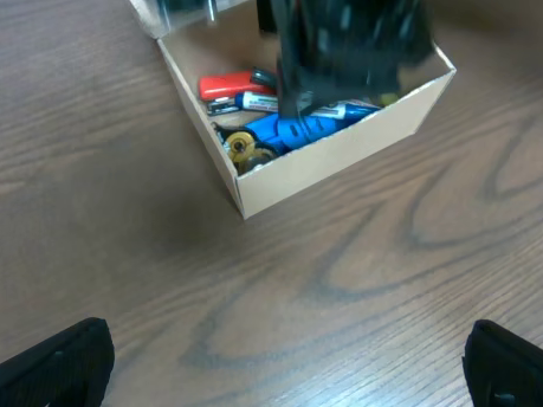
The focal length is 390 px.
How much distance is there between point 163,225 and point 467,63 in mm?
360

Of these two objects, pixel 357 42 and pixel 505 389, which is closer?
pixel 505 389

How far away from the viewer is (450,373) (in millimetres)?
307

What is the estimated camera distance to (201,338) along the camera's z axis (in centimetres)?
32.0

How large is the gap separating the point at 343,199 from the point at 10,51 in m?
0.388

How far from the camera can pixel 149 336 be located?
322mm

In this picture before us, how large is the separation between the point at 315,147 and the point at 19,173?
0.939ft

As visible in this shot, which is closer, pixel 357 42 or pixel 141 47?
pixel 357 42

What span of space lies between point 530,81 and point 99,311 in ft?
1.587

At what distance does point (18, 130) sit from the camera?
388 millimetres

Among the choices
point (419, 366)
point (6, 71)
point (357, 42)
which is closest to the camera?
point (357, 42)

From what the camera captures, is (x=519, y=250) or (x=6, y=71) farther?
(x=6, y=71)

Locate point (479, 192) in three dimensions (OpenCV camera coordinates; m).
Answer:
(0.199, -0.011, 0.358)

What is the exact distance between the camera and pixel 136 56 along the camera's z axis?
41.6cm

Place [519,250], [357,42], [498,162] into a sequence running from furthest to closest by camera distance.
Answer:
[498,162], [519,250], [357,42]

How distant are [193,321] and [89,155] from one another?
0.624 feet

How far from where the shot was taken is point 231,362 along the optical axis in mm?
314

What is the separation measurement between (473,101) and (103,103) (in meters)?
0.382

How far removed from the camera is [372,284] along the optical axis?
0.332m

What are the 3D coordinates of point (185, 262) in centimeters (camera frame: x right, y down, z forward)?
(-7.6, 5.2, 34.1)

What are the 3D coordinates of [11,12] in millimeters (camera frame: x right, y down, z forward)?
(-291, -214, 438)

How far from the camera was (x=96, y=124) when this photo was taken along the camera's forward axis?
1.275 feet

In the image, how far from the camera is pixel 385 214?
13.88 inches
